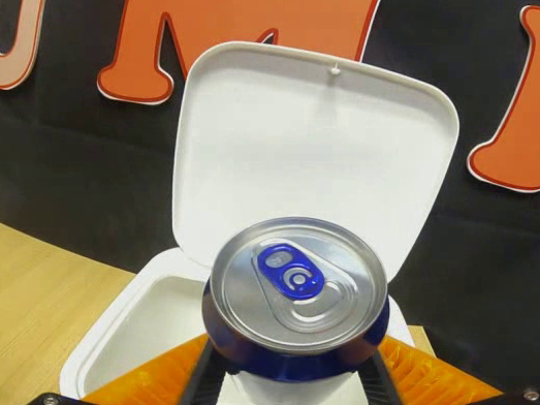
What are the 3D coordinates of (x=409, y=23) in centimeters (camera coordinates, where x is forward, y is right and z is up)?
(29.2, 15.3, 22.5)

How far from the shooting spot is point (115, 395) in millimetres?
85

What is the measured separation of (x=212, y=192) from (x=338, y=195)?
0.093 m

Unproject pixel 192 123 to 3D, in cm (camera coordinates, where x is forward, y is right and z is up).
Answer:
(22.6, -5.6, 6.4)

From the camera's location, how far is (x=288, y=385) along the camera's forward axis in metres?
0.095

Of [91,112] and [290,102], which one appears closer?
[290,102]

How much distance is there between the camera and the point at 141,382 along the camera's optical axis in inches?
3.77

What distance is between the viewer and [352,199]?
0.757 feet

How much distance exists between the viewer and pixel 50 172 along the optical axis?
1.612ft

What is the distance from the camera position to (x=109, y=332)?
16.8 centimetres

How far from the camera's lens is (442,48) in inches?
11.87

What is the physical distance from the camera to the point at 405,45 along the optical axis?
1.012ft

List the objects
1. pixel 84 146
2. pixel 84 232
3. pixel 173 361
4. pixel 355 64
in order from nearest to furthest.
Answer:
pixel 173 361, pixel 355 64, pixel 84 146, pixel 84 232

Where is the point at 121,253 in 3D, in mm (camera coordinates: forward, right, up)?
(572, -281, -110)

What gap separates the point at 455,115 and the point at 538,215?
1.226ft

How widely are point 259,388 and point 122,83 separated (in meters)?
0.412

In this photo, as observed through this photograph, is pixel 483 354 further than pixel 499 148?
Yes

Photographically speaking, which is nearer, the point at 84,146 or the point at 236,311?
the point at 236,311

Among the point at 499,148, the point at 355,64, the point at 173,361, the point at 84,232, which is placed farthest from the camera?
the point at 84,232

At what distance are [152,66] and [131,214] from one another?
27.2cm

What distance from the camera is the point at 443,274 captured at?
48.3 cm

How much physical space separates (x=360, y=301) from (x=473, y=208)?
0.415 m

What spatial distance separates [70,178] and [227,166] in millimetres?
401
